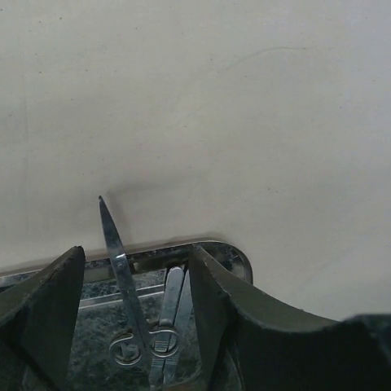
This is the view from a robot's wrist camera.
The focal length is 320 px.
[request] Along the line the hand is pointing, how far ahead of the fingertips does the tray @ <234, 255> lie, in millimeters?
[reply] 36
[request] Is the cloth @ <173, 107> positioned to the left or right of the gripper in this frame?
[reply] right
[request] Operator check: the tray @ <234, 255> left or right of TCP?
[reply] right
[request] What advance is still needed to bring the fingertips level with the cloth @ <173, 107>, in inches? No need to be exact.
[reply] 3
